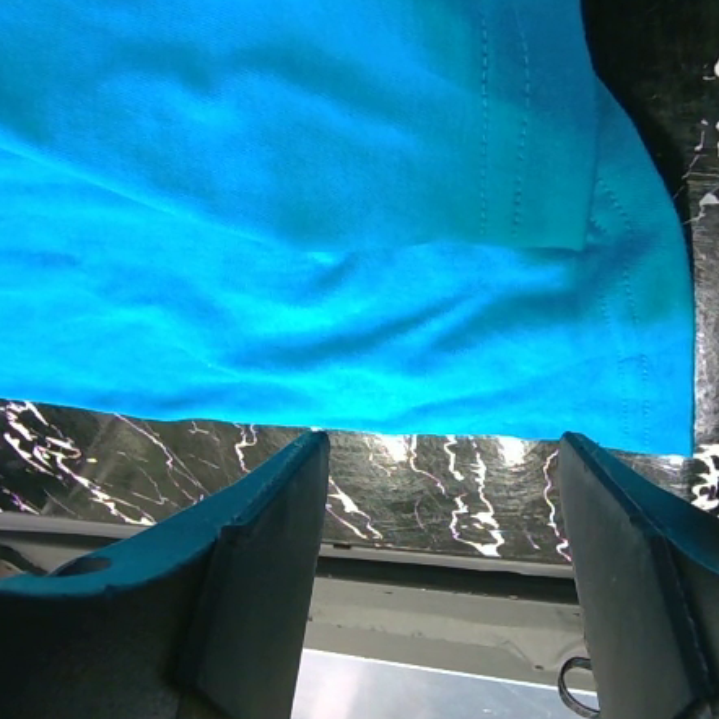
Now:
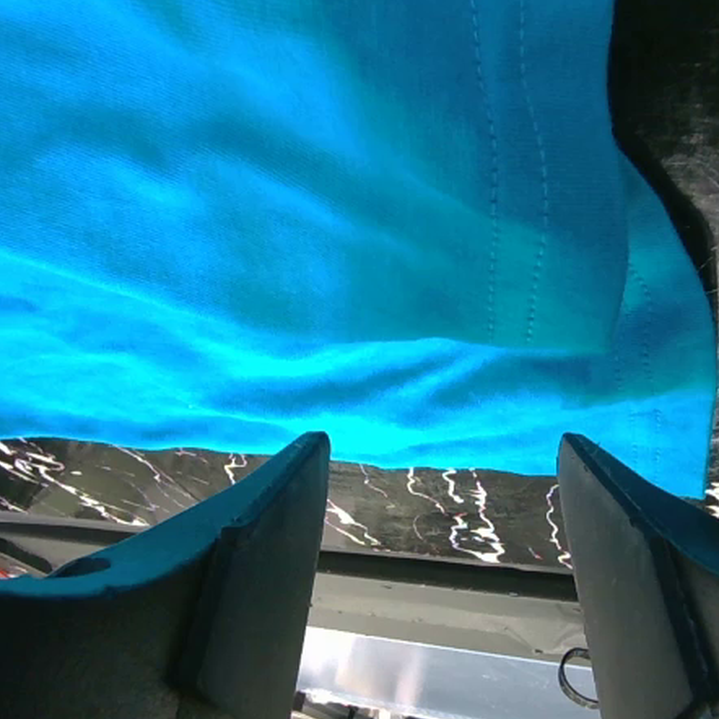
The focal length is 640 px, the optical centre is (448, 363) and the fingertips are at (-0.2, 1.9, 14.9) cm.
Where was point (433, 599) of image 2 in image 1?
[433, 607]
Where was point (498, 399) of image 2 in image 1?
[495, 341]
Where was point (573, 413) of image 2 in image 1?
[565, 361]
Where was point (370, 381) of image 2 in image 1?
[376, 332]
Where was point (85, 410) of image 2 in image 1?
[108, 382]
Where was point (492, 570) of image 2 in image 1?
[493, 574]
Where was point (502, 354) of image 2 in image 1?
[498, 296]
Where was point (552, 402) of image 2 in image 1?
[545, 342]
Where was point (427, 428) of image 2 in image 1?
[430, 380]
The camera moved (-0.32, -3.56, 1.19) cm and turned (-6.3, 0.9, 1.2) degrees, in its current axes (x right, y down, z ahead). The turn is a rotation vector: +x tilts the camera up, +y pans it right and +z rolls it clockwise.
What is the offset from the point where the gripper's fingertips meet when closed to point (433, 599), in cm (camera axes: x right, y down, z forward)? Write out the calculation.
Same point in image 1: (433, 607)
Lens distortion: small
Corrected for the turn = (433, 607) rotated by (6.3, -0.9, -1.2) degrees = (428, 530)
Disparity in y = 530 − 599 = -69 px
Pixels from centre = 530 − 363 = 167 px
Depth = (focal length × move down − pixels from centre × move ahead) ÷ disparity = (640 × (-3.56) − 167 × 1.19) ÷ (-69) = (-2278.4 − 198.73) ÷ (-69) = -2477.13 ÷ (-69) = 35.9 cm
Right of the camera = (x − centre x) × depth ÷ focal length = (433 − 448) × 35.9 ÷ 640 = -0.8 cm
Down from the camera = (y − centre y) × depth ÷ focal length = (599 − 363) × 35.9 ÷ 640 = 13.2 cm
Offset = (right, down, depth) − fingertips = (-0.8, 13.2, 35.9) − (-0.2, 1.9, 14.9) = (-0.6, 11.3, 21.0) cm
Between the fingers? no
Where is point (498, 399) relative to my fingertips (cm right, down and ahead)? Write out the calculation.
Same point in image 1: (495, 341)
Lens distortion: small
Corrected for the turn = (495, 341) rotated by (6.3, -0.9, -1.2) degrees = (484, 269)
Disparity in y = 269 − 399 = -130 px
Pixels from centre = 269 − 363 = -94 px
Depth = (focal length × move down − pixels from centre × move ahead) ÷ disparity = (640 × (-3.56) − (-94) × 1.19) ÷ (-130) = (-2278.4 − (-111.86)) ÷ (-130) = -2166.54 ÷ (-130) = 16.7 cm
Right of the camera = (x − centre x) × depth ÷ focal length = (498 − 448) × 16.7 ÷ 640 = 1.3 cm
Down from the camera = (y − centre y) × depth ÷ focal length = (399 − 363) × 16.7 ÷ 640 = 0.9 cm
Offset = (right, down, depth) − fingertips = (1.3, 0.9, 16.7) − (-0.2, 1.9, 14.9) = (1.5, -1.0, 1.8) cm
Between the fingers? no
